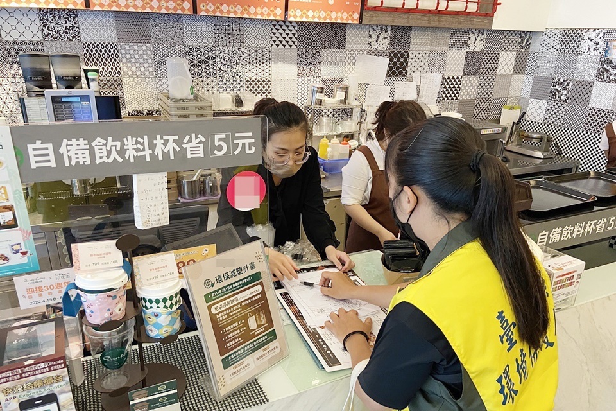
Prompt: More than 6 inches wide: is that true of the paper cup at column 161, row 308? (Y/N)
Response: N

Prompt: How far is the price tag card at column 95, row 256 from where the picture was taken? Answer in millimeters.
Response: 1190 millimeters

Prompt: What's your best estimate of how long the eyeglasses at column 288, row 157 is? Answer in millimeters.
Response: 121 millimeters

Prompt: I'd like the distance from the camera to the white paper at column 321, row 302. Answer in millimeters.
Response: 1588 millimeters

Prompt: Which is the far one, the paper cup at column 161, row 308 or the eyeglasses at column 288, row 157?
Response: The eyeglasses

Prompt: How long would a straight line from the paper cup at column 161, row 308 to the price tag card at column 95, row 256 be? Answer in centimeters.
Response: 16.5 centimeters

